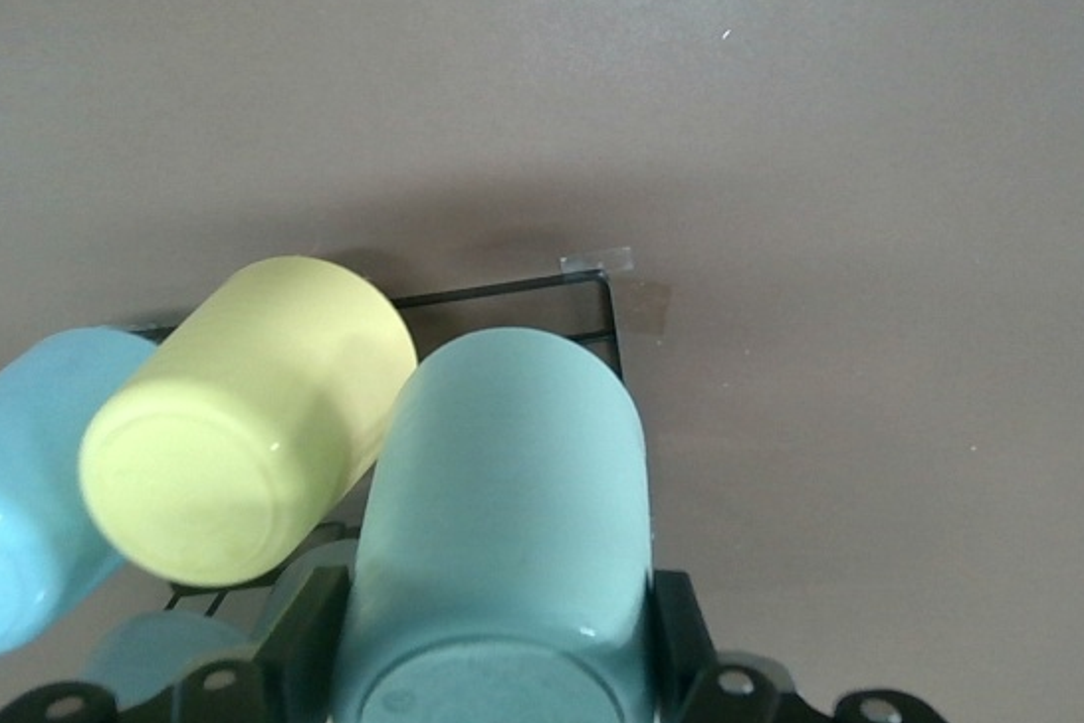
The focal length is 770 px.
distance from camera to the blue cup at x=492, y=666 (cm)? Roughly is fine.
Its depth is about 13 cm.
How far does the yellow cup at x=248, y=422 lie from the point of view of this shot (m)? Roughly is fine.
About 0.18 m from the camera.
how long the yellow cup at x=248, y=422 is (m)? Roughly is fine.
around 0.10 m
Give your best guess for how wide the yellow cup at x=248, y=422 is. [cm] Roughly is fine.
Roughly 6 cm.
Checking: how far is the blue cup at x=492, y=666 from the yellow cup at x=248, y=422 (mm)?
~87 mm
